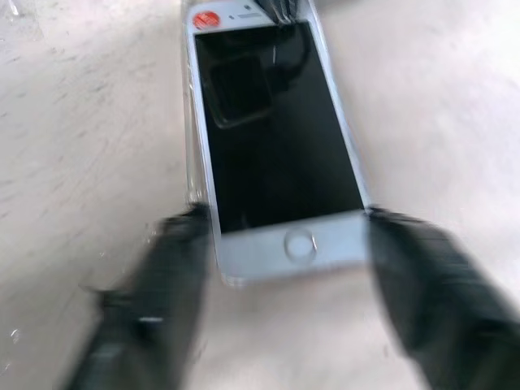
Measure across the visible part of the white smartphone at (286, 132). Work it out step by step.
Real span ≈ 5.9 cm
Edges: (200, 146), (346, 124)
Span in the image = √((346 − 200)² + (146 − 124)²) = 148 px
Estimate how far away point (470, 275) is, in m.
0.06
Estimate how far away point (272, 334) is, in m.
0.11
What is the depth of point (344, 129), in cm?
12.9
